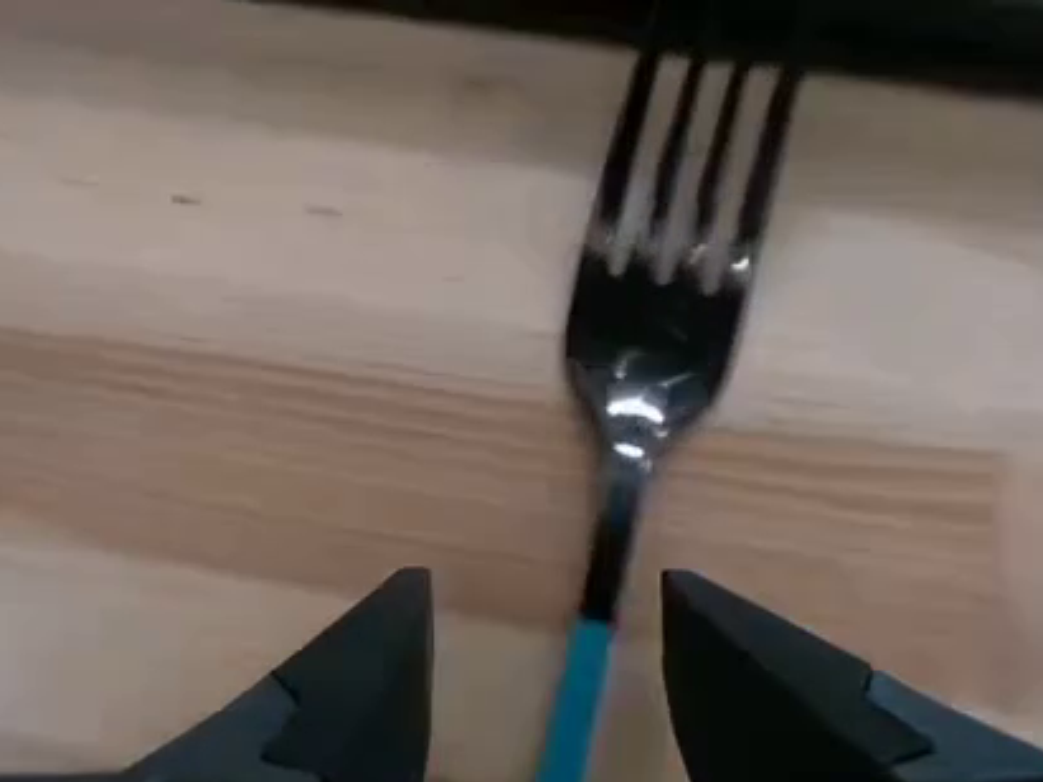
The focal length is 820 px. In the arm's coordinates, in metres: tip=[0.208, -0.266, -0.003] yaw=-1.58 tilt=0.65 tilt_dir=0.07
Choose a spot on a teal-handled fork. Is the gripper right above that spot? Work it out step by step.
Teal-handled fork: pixel (630, 435)
Where the gripper would land: (557, 602)
Gap right in the picture ~ 0.011 m
Gap up in the picture ~ 0.024 m
Picture right, in the arm's axes = (cos(yaw), sin(yaw)) = (cos(-1.58), sin(-1.58)) = (-0.009, -1.000)
Picture up, in the arm's axes = (-sin(yaw), cos(yaw)) = (1.000, -0.009)
Move = gap right * picture right + gap up * picture up = 0.011 * (-0.009, -1.000) + 0.024 * (1.000, -0.009) = (0.024, -0.011) m
New position = tip + move = (0.208, -0.266) + (0.024, -0.011) = (0.232, -0.277) m
Distance to move = sqrt(0.024**2 + (-0.011)**2) = 0.026 m
Lined up (within 0.02 m)? 0.026 >= 0.02, so no
